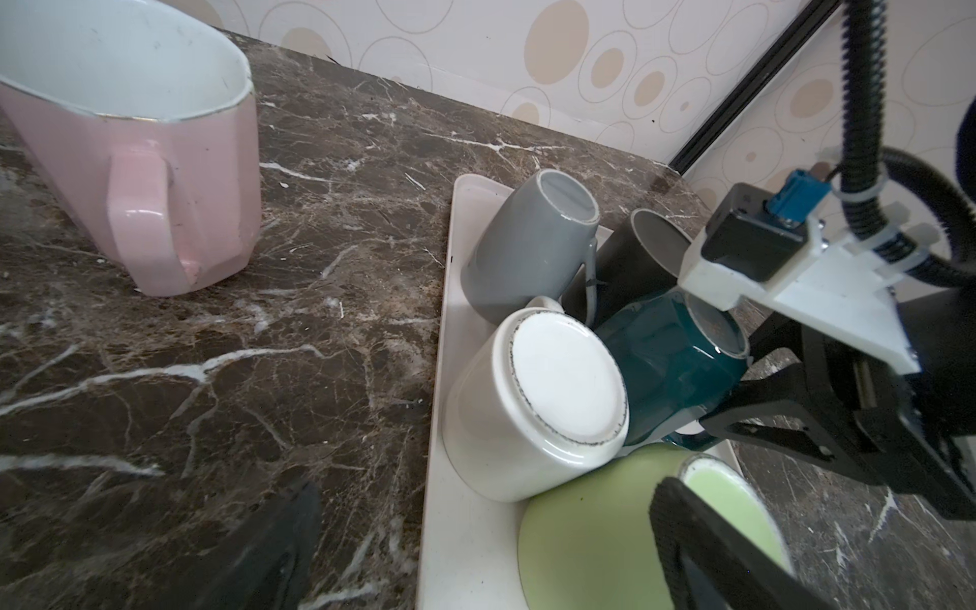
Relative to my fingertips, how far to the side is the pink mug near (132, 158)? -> Left by 12.4 centimetres.
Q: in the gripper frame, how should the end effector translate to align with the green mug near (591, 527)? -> Right by 5.0 centimetres, down by 6.7 centimetres.
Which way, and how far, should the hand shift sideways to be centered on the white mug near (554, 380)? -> Right by 3.7 centimetres.
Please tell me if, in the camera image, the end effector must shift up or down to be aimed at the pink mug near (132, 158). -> Up.
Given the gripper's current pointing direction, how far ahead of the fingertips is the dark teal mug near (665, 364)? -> Roughly 10.5 centimetres.
